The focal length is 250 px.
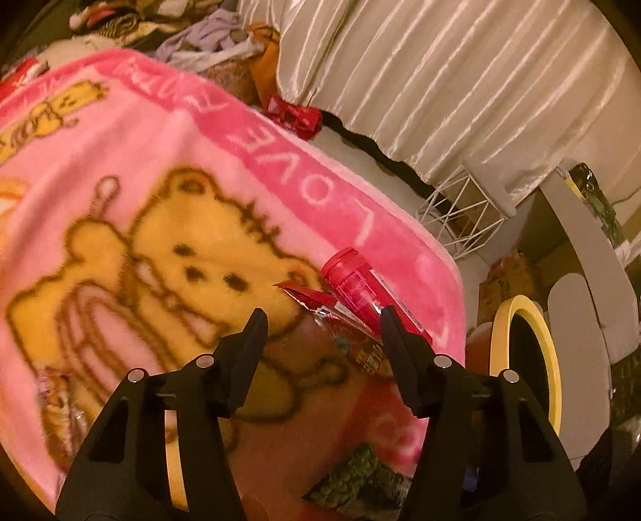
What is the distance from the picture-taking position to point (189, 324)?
4.80 inches

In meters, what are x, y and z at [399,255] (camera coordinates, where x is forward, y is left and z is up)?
(0.217, -0.072, 0.000)

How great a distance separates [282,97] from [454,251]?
1.204 meters

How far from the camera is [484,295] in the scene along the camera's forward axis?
107.8 centimetres

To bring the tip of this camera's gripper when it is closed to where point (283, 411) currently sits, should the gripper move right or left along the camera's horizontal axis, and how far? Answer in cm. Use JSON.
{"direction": "left", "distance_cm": 2.1}

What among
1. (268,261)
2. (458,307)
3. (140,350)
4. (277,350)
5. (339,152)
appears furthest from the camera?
(339,152)

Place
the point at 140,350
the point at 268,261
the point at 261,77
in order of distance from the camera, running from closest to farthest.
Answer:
1. the point at 140,350
2. the point at 268,261
3. the point at 261,77

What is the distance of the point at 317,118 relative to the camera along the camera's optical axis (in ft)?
3.898

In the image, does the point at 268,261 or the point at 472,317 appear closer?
the point at 268,261

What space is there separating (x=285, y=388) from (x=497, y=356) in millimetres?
193

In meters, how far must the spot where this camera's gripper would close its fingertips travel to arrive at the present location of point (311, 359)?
0.030

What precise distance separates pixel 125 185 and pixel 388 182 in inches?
51.52

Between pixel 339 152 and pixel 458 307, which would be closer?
pixel 458 307

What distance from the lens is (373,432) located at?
126 mm

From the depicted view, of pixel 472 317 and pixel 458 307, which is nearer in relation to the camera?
pixel 458 307

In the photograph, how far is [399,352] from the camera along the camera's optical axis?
0.294 ft

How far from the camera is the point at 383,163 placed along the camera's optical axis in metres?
1.343

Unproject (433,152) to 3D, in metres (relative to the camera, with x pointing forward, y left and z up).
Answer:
(1.096, -0.580, 0.528)

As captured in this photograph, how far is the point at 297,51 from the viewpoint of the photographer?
891mm

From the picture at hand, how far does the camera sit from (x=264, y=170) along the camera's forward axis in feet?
0.644

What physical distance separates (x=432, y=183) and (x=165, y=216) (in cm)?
132.2

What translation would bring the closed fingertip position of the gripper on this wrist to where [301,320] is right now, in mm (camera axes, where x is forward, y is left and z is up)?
(22, 12, -7)

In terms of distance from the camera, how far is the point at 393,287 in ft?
0.650

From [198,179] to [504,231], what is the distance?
1.521 metres

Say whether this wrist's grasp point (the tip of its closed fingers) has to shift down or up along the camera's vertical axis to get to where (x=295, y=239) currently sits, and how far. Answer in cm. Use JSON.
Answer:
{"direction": "up", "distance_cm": 4.7}

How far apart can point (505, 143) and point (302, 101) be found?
1.083 meters

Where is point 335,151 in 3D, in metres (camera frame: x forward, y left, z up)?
(1.247, -0.080, 0.560)
